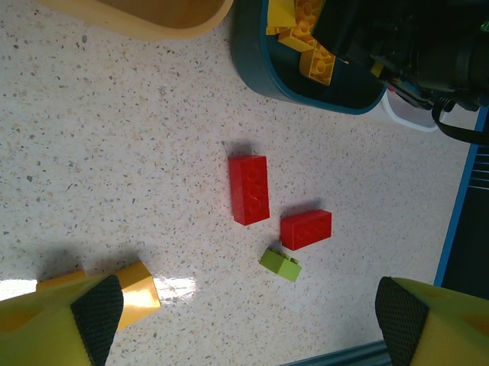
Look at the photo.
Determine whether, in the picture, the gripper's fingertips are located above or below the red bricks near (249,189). below
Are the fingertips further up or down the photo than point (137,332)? up
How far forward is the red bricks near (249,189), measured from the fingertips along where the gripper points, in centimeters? 18.2
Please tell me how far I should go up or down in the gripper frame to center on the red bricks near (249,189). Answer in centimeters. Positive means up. -6.2
